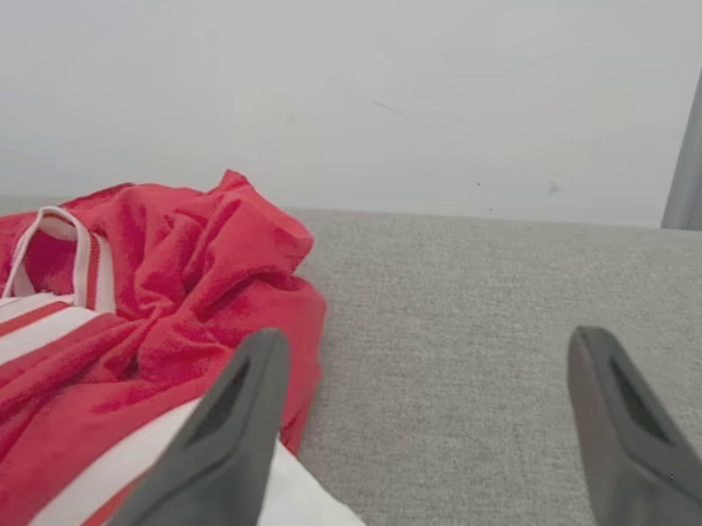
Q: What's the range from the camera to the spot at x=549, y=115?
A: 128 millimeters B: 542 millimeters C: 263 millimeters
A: B: 542 millimeters
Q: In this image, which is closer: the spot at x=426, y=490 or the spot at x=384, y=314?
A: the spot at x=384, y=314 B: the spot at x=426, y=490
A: B: the spot at x=426, y=490
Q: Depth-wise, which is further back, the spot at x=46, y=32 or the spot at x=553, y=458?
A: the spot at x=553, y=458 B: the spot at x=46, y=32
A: B: the spot at x=46, y=32
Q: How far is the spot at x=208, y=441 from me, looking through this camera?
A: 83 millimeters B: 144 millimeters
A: A: 83 millimeters
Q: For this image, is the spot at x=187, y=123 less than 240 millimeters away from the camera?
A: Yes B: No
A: B: No
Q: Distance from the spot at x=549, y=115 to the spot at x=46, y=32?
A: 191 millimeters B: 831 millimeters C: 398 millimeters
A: C: 398 millimeters
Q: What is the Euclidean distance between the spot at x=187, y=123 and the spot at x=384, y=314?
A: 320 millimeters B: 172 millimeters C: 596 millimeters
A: A: 320 millimeters
